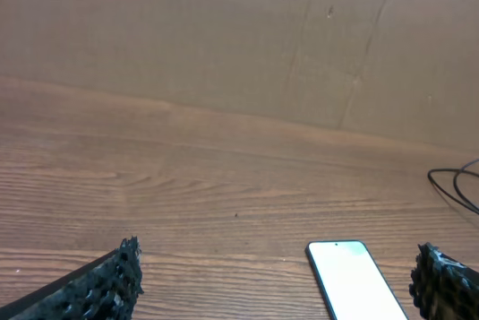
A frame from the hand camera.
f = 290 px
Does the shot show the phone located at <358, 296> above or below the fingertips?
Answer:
below
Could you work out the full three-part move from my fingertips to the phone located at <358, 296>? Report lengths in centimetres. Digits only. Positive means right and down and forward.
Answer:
[7.7, 17.6, 12.7]
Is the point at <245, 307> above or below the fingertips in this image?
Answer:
below
